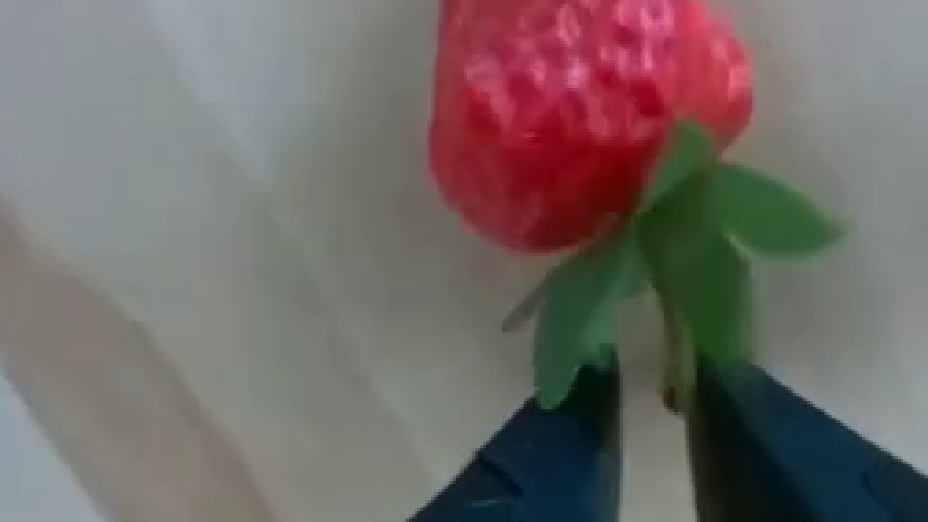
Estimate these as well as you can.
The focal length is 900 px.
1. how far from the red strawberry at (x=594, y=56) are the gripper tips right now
0.045 m.
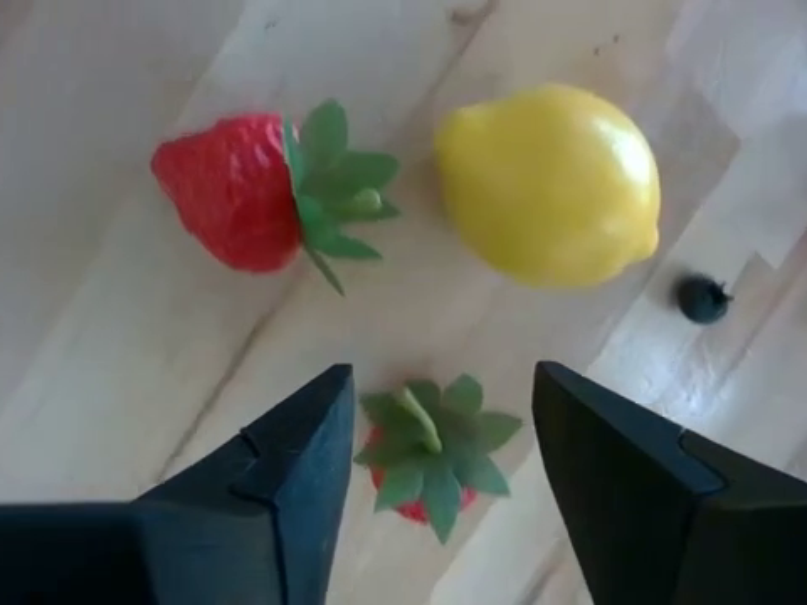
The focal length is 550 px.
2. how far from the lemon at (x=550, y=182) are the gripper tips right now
0.046 m.
